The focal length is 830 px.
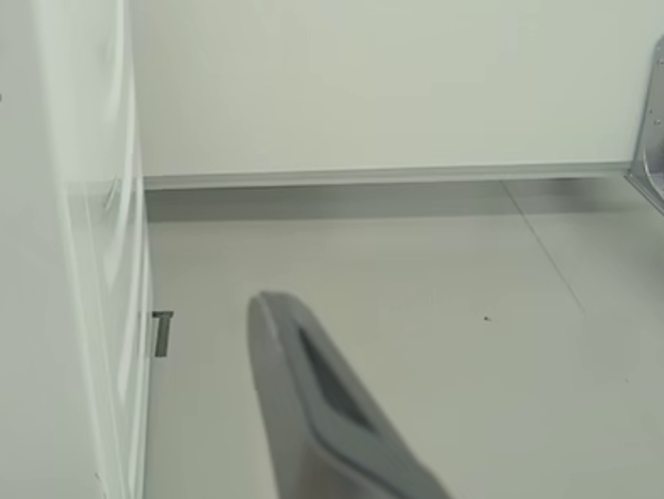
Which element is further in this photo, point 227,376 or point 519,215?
point 519,215

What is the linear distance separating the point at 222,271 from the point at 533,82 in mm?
399

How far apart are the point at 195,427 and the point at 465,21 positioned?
529 millimetres

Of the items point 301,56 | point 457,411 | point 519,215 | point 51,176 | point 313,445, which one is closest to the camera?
point 313,445

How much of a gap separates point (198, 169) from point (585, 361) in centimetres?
46.6

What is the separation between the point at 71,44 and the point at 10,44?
0.163ft

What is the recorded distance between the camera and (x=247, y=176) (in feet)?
3.476

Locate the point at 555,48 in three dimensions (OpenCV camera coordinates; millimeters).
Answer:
(226, -216, 1031)

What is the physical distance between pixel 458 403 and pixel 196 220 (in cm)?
44.7

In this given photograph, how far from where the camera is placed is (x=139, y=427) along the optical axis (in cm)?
68.0

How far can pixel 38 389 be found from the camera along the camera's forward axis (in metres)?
0.411

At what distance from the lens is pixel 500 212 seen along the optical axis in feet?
3.908

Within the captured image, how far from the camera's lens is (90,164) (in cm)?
42.6

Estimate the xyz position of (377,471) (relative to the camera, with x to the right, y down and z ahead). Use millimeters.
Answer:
(5, 23, 91)

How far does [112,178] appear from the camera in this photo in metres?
0.540

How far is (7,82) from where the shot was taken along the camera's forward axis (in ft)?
1.075

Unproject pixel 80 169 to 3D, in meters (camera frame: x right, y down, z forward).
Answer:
(-0.117, -0.040, 0.388)

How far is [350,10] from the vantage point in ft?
3.177

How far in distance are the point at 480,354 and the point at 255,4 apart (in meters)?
0.438

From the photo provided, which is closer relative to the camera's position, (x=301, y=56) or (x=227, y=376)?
(x=227, y=376)

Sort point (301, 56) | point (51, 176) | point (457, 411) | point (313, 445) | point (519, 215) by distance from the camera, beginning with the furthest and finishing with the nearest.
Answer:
1. point (519, 215)
2. point (301, 56)
3. point (457, 411)
4. point (51, 176)
5. point (313, 445)

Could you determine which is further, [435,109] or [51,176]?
[435,109]

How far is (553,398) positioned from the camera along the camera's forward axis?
0.873 m
